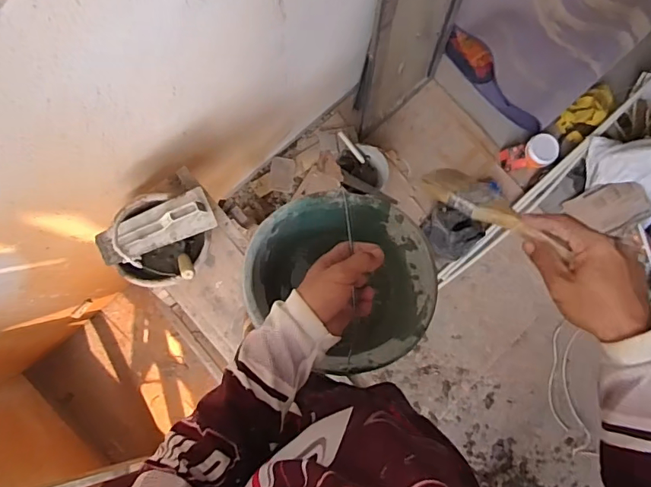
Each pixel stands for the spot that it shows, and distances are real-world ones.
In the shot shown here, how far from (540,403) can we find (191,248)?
6.497ft

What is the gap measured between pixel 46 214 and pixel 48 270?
0.366 m

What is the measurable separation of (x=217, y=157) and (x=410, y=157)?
1.138m

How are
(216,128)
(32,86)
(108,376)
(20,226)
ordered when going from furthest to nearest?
(108,376), (216,128), (20,226), (32,86)

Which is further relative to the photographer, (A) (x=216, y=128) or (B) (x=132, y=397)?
(B) (x=132, y=397)

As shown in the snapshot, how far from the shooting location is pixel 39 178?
1.044 metres

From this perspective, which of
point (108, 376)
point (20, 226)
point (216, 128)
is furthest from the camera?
point (108, 376)

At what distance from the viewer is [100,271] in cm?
185.3

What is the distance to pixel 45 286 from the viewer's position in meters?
1.583

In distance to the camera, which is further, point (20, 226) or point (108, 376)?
point (108, 376)

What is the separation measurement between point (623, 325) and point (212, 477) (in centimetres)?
37.6

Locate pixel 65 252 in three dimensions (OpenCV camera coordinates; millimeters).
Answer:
(-786, 28, 1450)

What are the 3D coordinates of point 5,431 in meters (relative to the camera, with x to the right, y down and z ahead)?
(-1.069, 0.631, 1.595)

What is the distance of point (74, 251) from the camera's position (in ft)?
4.885

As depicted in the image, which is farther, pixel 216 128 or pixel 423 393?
pixel 423 393

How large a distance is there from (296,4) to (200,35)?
0.355 meters

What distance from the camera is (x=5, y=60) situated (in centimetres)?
71.9

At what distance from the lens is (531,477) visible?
7.923 ft

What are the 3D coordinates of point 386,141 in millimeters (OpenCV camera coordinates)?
(324, -541, 2590)

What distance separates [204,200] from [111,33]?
51.7 cm

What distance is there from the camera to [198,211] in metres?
1.272

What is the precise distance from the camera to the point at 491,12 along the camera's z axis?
250.4 cm

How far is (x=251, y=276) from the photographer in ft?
2.261
